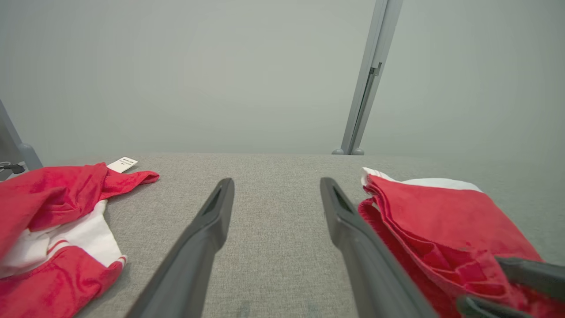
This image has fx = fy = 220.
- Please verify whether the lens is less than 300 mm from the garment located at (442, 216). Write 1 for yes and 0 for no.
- 1
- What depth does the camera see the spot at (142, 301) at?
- 53 mm.
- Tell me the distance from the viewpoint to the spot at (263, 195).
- 270 mm.
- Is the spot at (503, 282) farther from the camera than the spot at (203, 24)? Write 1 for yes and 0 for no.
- 0
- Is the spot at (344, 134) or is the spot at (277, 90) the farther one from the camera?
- The spot at (344, 134).
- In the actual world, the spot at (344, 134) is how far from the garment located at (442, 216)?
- 527 mm.
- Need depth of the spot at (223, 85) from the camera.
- 573 mm.
